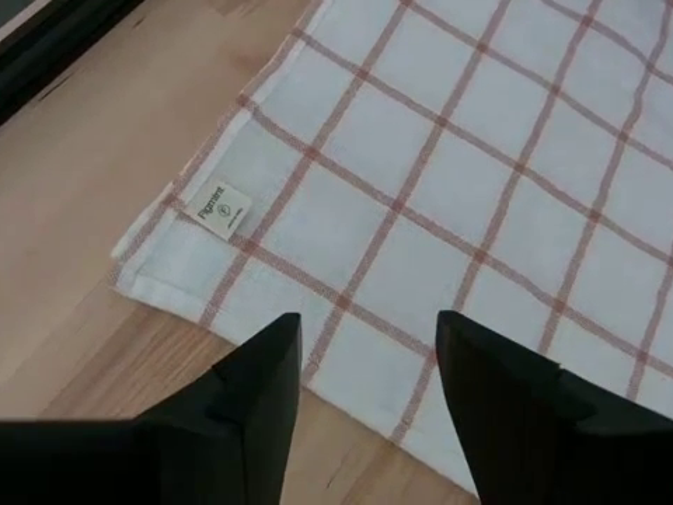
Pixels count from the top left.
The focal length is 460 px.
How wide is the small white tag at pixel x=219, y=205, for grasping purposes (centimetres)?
2.9cm
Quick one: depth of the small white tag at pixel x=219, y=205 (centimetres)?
25.6cm
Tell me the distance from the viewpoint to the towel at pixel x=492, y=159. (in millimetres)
285mm
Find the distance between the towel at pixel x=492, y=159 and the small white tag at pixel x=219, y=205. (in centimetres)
17.0cm
